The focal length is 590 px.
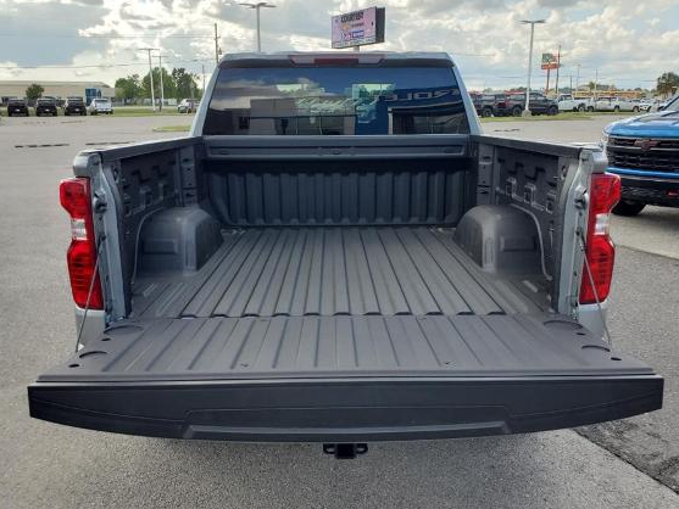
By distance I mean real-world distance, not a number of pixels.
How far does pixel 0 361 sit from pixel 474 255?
3484 millimetres

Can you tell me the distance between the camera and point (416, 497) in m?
2.84

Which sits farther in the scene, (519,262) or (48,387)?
(519,262)

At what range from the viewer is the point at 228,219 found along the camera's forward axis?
180 inches

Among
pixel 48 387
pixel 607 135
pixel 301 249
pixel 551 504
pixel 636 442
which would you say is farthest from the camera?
pixel 607 135

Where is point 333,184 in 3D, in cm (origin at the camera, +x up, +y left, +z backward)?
(55, 5, -456)

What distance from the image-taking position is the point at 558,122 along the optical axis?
39670 millimetres

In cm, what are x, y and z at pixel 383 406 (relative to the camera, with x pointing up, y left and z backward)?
(-53, -15, -208)

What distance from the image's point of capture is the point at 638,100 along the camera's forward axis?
240 feet

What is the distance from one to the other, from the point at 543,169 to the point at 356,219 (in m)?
1.81

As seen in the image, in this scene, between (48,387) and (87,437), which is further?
(87,437)

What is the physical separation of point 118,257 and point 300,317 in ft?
2.92

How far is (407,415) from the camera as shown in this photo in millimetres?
2090

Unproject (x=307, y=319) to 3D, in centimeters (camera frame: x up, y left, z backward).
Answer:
(-31, 15, -277)

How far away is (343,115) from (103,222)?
2.38 m

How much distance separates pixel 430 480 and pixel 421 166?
2.38m

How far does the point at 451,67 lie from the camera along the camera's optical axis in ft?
14.5

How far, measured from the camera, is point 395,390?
6.79 feet

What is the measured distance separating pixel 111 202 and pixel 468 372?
170 centimetres

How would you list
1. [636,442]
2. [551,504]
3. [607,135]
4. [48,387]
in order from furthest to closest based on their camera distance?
[607,135], [636,442], [551,504], [48,387]

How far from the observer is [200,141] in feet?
13.8

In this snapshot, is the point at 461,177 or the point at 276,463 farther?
the point at 461,177

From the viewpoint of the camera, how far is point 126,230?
2.92 metres
